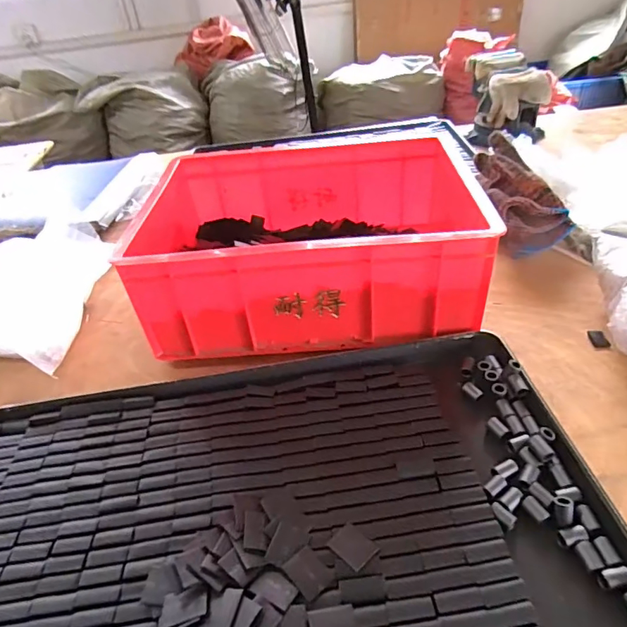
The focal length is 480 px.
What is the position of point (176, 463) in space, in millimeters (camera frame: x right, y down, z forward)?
(-129, 141, 451)

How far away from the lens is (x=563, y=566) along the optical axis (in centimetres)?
36.1

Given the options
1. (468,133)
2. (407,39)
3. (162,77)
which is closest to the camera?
(468,133)

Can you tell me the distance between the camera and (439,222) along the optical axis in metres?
0.747

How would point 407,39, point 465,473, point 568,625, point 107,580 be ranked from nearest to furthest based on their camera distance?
point 568,625 → point 107,580 → point 465,473 → point 407,39

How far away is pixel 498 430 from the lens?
1.478ft

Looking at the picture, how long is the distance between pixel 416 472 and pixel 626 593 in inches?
6.54

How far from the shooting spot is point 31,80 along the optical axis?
7.056ft

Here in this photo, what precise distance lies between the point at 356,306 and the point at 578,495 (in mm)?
270

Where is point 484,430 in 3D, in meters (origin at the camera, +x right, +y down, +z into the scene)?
(0.163, 0.111, 0.457)

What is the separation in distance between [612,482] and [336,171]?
1.726 ft

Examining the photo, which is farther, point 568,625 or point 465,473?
point 465,473

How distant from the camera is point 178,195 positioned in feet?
2.333

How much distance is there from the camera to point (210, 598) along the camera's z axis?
343 millimetres

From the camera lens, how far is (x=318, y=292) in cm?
52.4

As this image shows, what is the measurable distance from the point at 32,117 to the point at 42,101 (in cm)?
8.8

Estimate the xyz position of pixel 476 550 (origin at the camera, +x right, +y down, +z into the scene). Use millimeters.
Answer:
(124, 180, 364)

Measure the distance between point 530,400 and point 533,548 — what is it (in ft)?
0.460

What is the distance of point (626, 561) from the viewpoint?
1.157 feet

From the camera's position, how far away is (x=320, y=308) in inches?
21.05

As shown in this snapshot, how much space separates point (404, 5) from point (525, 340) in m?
2.502

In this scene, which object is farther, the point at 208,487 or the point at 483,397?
the point at 483,397

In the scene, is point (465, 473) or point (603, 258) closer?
point (465, 473)
